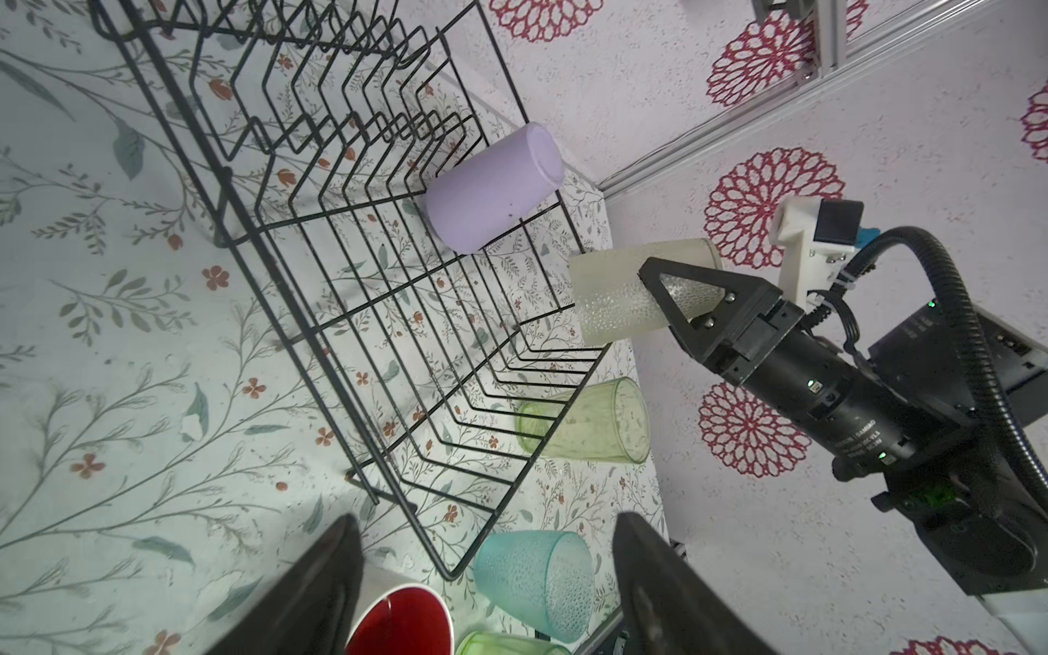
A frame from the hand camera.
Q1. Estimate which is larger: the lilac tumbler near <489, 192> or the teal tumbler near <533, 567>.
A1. The lilac tumbler

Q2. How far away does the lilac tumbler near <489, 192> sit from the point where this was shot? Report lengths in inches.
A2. 13.9 inches

